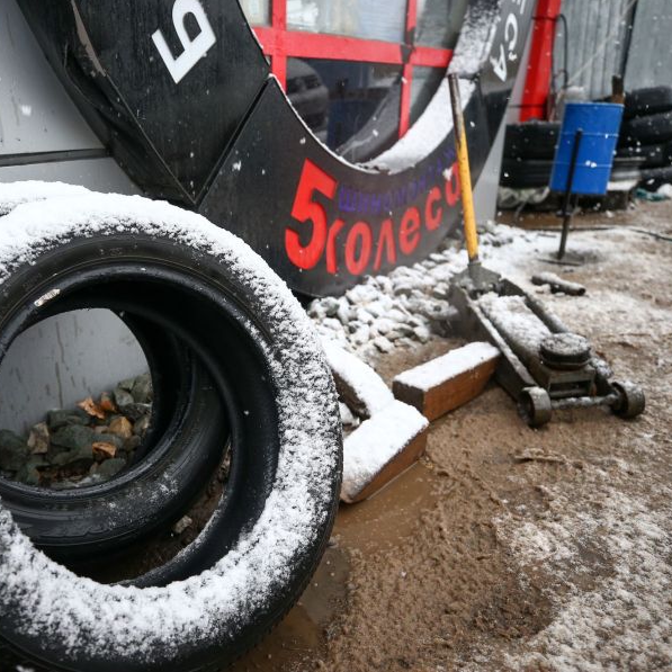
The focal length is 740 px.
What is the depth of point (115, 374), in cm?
183.6
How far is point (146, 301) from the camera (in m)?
1.287
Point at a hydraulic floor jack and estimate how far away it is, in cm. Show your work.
Position in the image: (527, 331)
Edges: (449, 78), (574, 405)
Size in the image = √((574 - 449)² + (405 - 78)²) = 350 px
Actual size ≈ 89.8 cm
Depth = focal length · actual size / size in the image = 740 · 89.8 / 350 = 189.9 cm
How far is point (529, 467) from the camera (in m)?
1.636
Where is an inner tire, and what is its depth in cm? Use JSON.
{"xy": [30, 507], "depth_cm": 131.3}
